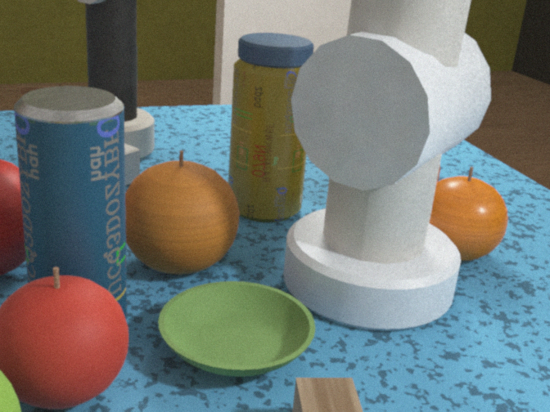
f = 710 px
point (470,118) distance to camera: 41.4 cm
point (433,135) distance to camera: 36.8 cm
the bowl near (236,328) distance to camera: 40.6 cm
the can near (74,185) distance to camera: 34.3 cm
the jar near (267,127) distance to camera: 50.9 cm
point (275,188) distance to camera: 53.0 cm
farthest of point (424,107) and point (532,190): point (532,190)
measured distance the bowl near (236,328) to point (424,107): 16.2 cm
